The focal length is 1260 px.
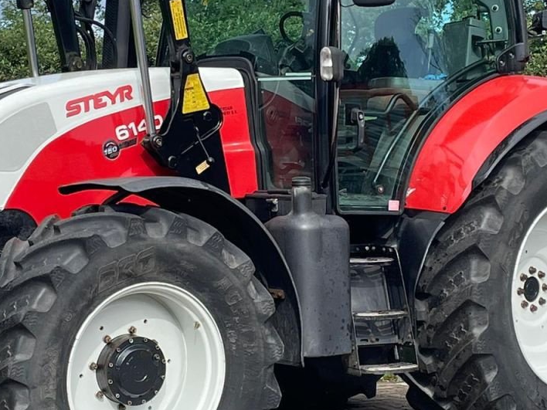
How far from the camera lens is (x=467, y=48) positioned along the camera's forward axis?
698 centimetres

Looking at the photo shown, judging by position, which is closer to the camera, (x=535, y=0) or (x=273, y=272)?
(x=273, y=272)

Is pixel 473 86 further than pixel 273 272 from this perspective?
Yes

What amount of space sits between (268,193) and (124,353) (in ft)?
4.63

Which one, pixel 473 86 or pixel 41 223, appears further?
pixel 473 86

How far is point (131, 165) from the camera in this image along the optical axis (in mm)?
5979

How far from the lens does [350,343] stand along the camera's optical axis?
6.01m

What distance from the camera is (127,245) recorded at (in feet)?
16.9

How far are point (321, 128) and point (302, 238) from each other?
0.68 meters

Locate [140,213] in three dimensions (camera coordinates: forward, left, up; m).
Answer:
(5.38, 0.57, -0.04)

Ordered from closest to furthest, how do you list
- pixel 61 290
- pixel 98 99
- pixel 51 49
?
pixel 61 290 → pixel 98 99 → pixel 51 49

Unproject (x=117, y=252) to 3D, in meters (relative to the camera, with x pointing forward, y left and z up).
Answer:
(5.12, 0.64, -0.19)

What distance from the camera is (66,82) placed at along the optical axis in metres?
5.84

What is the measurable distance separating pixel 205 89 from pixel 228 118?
8.8 inches

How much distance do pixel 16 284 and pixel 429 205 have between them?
2.29 metres

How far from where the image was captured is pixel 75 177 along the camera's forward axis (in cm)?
584

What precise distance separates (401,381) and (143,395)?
4013 mm

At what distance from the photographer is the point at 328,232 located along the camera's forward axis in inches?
235

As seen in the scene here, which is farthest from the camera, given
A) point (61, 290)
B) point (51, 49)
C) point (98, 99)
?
point (51, 49)

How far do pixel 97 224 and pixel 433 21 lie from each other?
2534 mm

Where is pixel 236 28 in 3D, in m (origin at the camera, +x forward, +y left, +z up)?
(6.63, 0.20, 0.93)

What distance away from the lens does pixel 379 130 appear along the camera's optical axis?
6566 millimetres

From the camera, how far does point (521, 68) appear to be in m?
7.21
